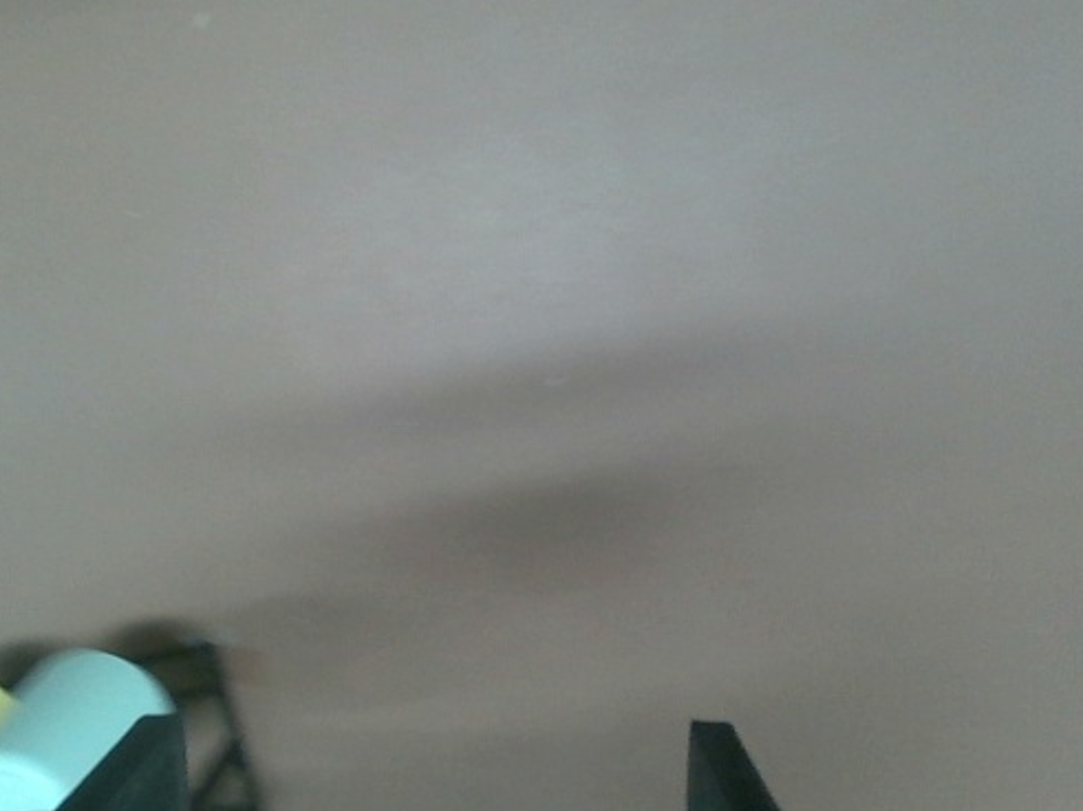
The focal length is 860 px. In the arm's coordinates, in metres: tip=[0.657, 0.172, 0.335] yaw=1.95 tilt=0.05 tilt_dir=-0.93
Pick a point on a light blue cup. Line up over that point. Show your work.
Light blue cup: pixel (82, 699)
Going straight down, the gripper lands at: (504, 457)
Gap right in the image ≈ -0.207 m
Gap up in the image ≈ -0.104 m
Image right, in the arm's axes = (cos(yaw), sin(yaw)) = (cos(1.95), sin(1.95)) = (-0.370, 0.929)
Image up, in the arm's axes = (-sin(yaw), cos(yaw)) = (-0.929, -0.370)
Move = gap right × image right + gap up × image up = -0.207 × (-0.370, 0.929) + (-0.104) × (-0.929, -0.370) = (0.173, -0.154) m
New position = tip + move = (0.657, 0.172) + (0.173, -0.154) = (0.830, 0.018) m
Length of the move = √(0.173² + (-0.154)²) = 0.232 m
Lined up to begin with (within 0.02 m)? 0.232 ≥ 0.02, so no
